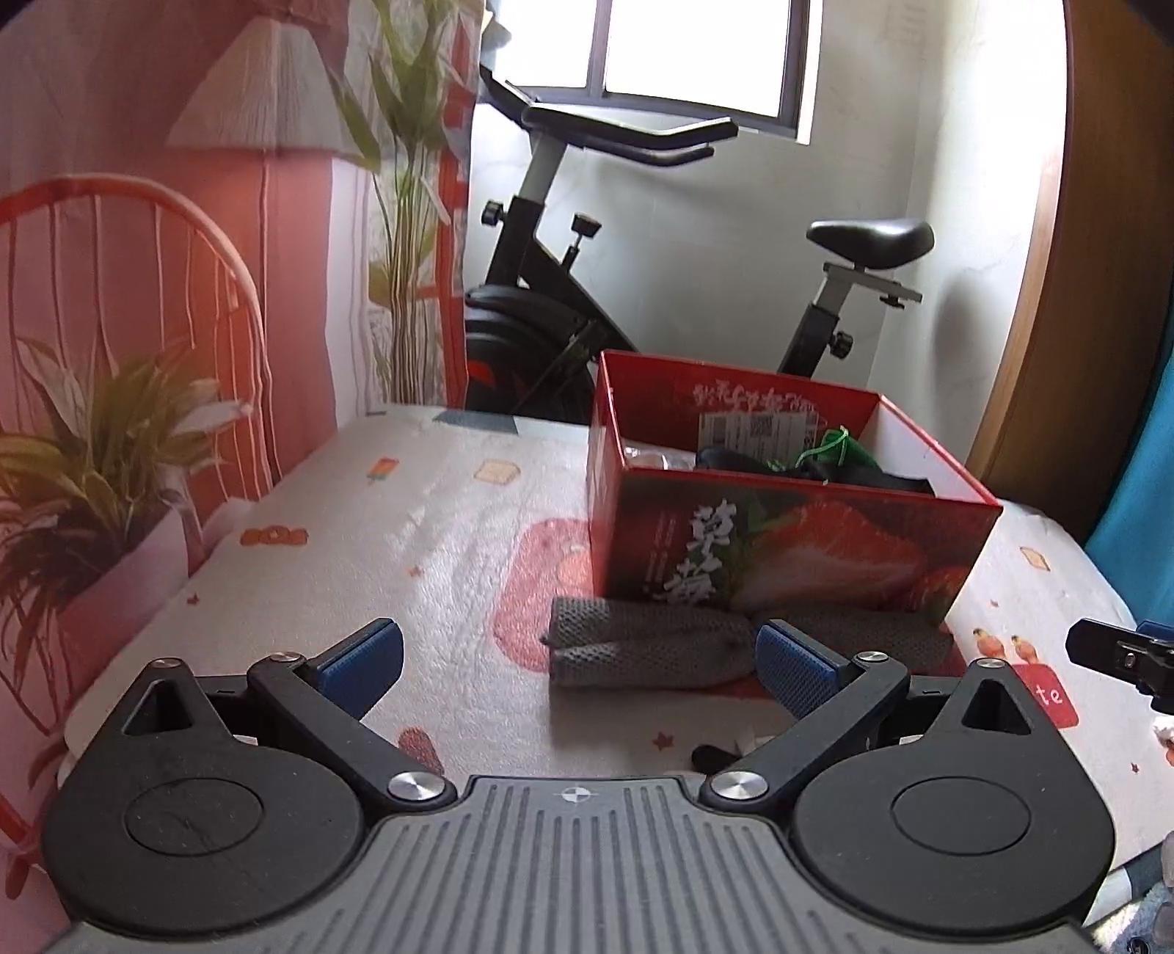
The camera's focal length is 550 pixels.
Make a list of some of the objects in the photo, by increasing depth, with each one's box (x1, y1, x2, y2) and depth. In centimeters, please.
1. gray rolled towel: [542, 597, 756, 688]; 32.9 cm
2. gray rolled towel: [755, 605, 954, 674]; 33.9 cm
3. red strawberry box: [587, 352, 1002, 625]; 34.3 cm
4. green cord: [793, 426, 850, 467]; 46.4 cm
5. black exercise bike: [466, 65, 934, 423]; 101.6 cm

